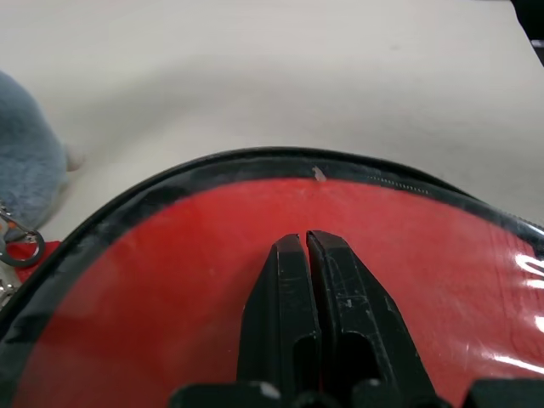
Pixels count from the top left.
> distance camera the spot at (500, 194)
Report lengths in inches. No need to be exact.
7in
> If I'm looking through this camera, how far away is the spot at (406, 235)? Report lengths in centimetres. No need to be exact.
12cm
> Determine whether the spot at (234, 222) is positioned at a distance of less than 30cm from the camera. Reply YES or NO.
YES
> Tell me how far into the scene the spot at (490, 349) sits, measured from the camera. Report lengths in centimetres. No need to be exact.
10cm
